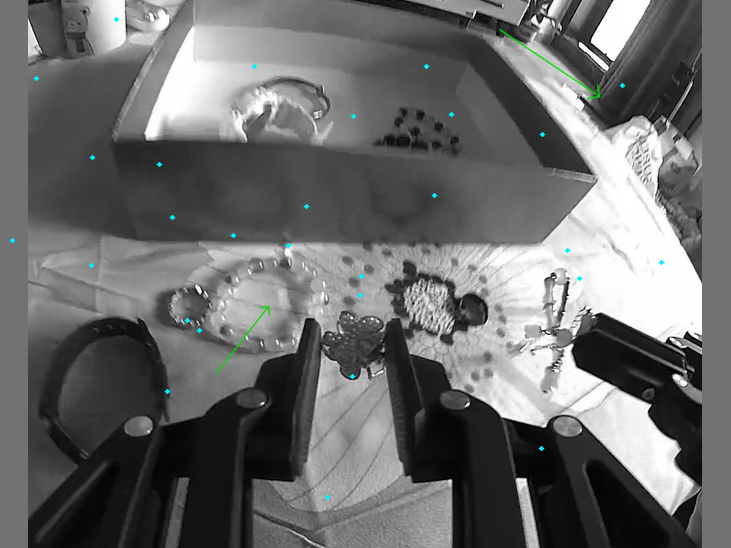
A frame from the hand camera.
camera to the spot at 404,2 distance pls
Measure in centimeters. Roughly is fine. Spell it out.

One hundred fifty-nine centimetres.

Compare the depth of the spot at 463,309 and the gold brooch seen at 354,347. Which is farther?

The spot at 463,309.

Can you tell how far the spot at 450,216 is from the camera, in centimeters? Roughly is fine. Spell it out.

Twenty-one centimetres.

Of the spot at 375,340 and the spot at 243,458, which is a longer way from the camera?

The spot at 375,340.

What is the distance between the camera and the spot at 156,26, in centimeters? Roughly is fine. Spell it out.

Twenty-eight centimetres.

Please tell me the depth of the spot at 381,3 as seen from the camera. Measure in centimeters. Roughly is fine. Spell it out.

One hundred fifty-seven centimetres.

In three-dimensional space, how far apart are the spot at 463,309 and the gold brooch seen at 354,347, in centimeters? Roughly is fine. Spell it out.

Eleven centimetres.

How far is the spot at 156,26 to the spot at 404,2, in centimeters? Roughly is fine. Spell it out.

One hundred eighty-one centimetres.

